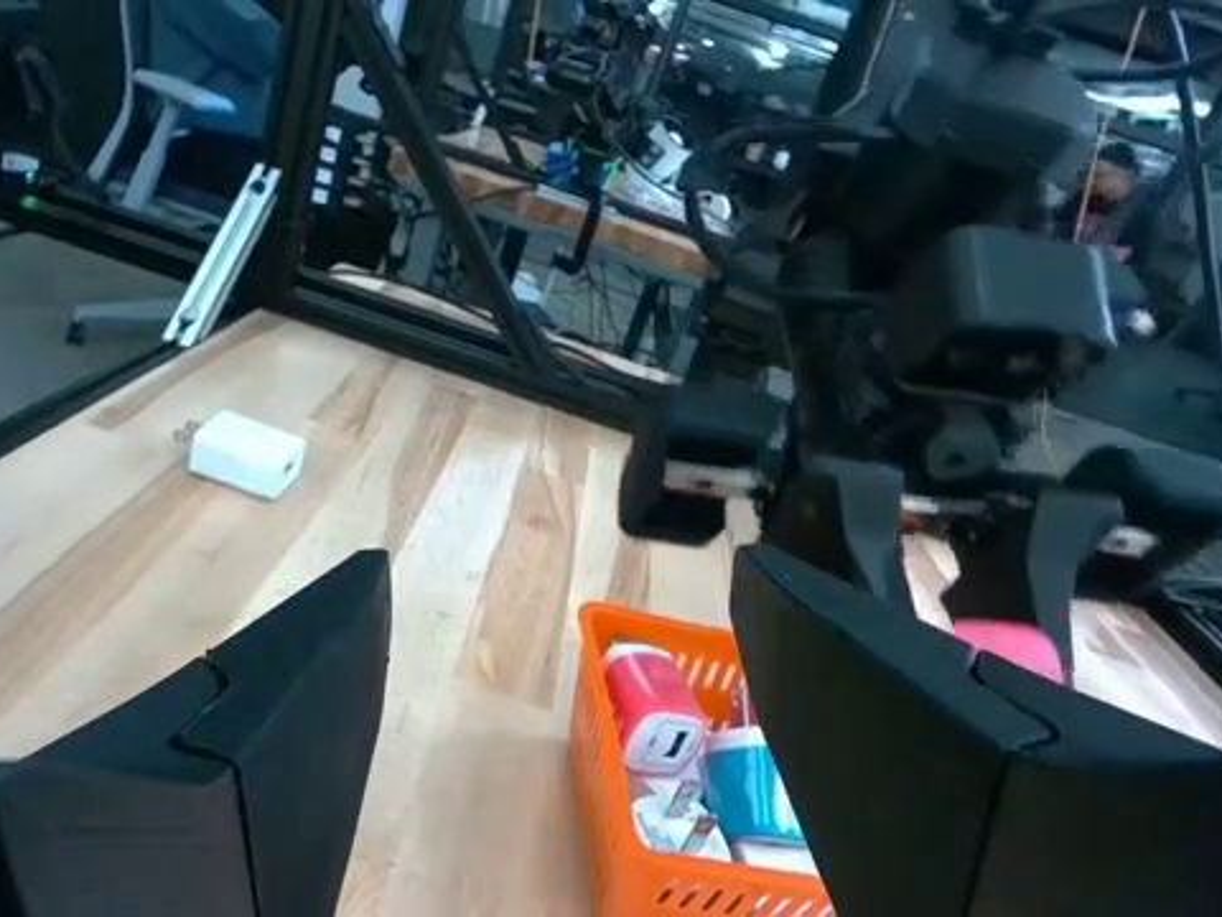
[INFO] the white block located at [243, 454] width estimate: 4 centimeters.
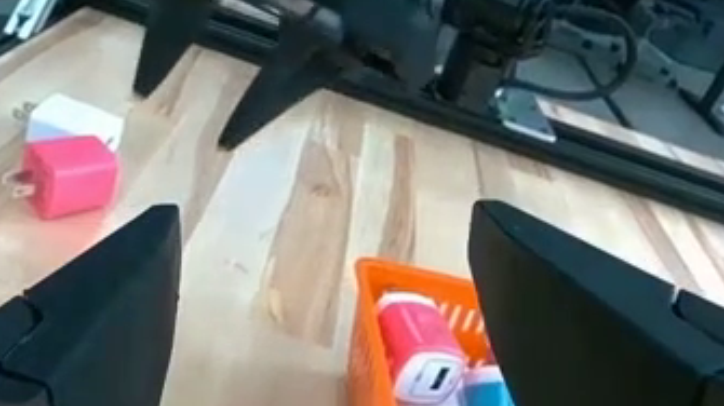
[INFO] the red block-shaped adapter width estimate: 5 centimeters.
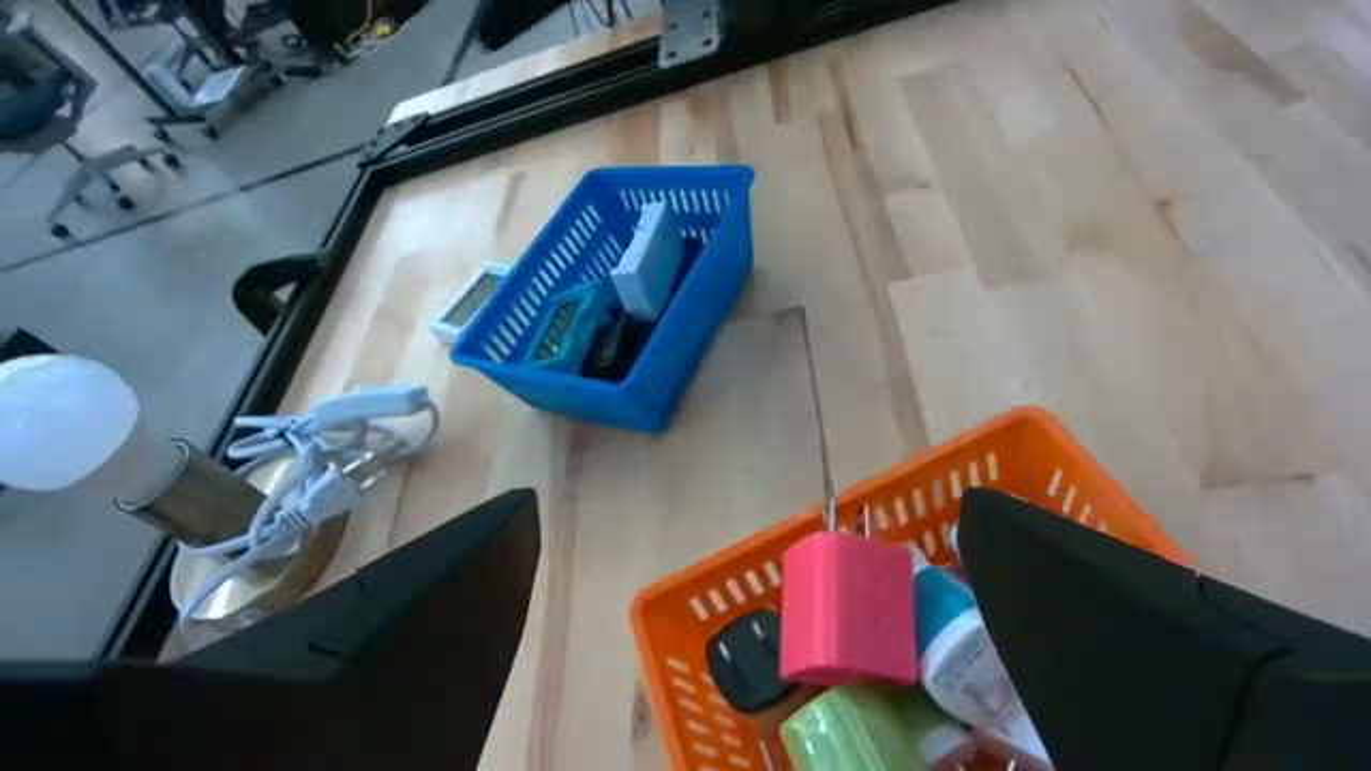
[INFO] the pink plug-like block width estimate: 4 centimeters.
